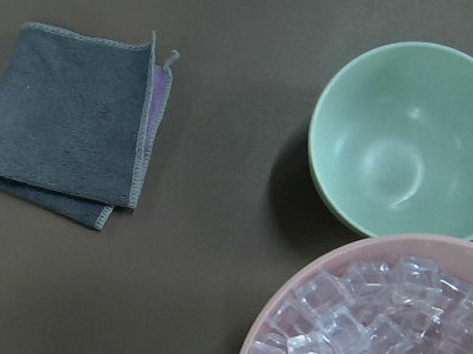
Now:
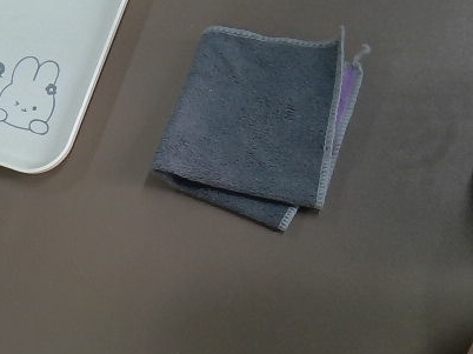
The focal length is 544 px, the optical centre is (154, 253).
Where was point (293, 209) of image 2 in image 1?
[108, 209]
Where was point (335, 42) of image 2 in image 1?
[148, 46]
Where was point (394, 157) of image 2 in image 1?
[202, 159]
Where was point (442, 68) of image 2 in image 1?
[246, 77]
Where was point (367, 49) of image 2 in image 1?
[177, 55]
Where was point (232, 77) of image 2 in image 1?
[49, 74]
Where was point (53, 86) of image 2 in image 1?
out of view
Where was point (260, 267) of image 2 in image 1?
[77, 266]
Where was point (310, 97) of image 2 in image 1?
[124, 98]
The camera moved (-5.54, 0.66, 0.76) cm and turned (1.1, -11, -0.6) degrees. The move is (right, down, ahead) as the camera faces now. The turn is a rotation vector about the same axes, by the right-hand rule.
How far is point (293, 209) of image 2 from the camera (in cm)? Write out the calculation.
In image 1: (108, 209)
Lens distortion: small
With the camera's turn undone = (108, 209) rotated by (-1.1, 11, 0.6) degrees = (213, 220)
Disparity in x = 213 - 293 = -80 px
Pixels from centre = 213 - 154 = 59 px
Depth = (focal length · move right - pixels from centre · move ahead) / disparity = (544 · (-5.54) - 59 · 0.76) / (-80) = (-3013.76 - 44.84) / (-80) = -3058.6 / (-80) = 38.2 cm
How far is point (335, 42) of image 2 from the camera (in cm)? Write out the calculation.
In image 1: (148, 46)
Lens distortion: small
With the camera's turn undone = (148, 46) rotated by (-1.1, 11, 0.6) degrees = (255, 55)
Disparity in x = 255 - 335 = -80 px
Pixels from centre = 255 - 154 = 101 px
Depth = (focal length · move right - pixels from centre · move ahead) / disparity = (544 · (-5.54) - 101 · 0.76) / (-80) = (-3013.76 - 76.76) / (-80) = -3090.52 / (-80) = 38.6 cm
